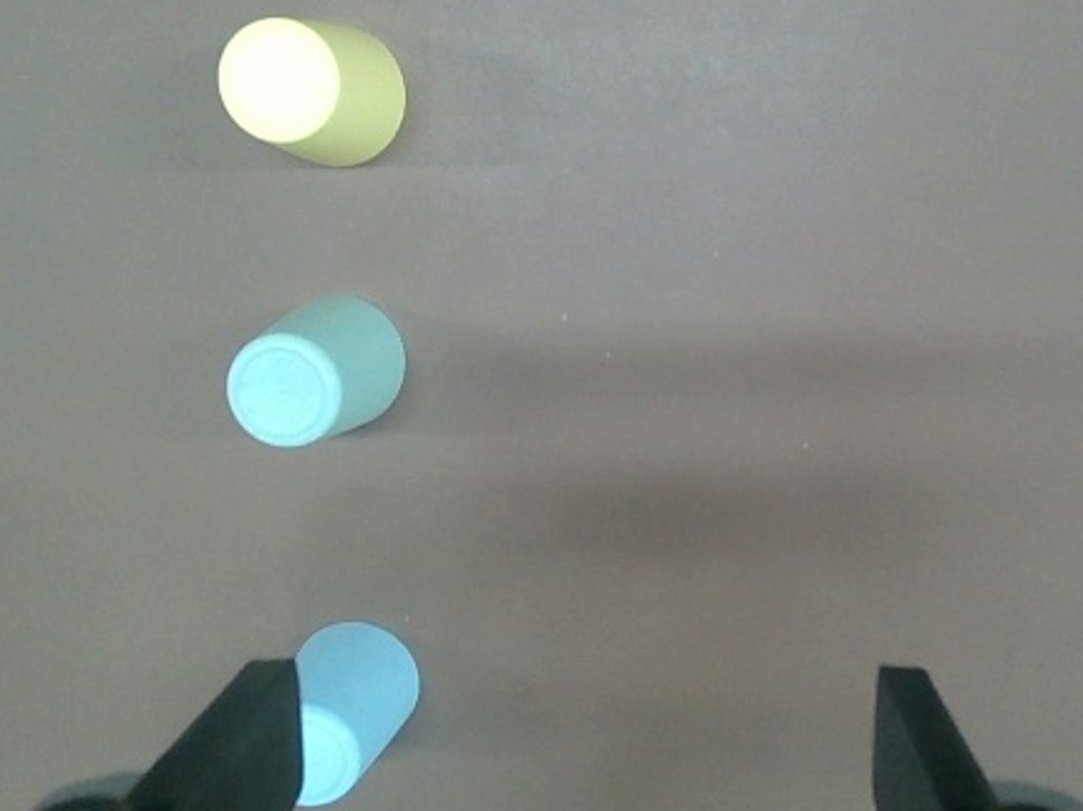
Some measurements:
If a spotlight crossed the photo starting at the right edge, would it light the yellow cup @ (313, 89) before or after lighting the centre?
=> after
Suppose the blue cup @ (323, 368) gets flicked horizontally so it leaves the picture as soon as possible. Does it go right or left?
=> left
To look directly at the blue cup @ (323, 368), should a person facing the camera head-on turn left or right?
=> right
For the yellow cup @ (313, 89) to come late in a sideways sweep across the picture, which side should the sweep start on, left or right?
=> right
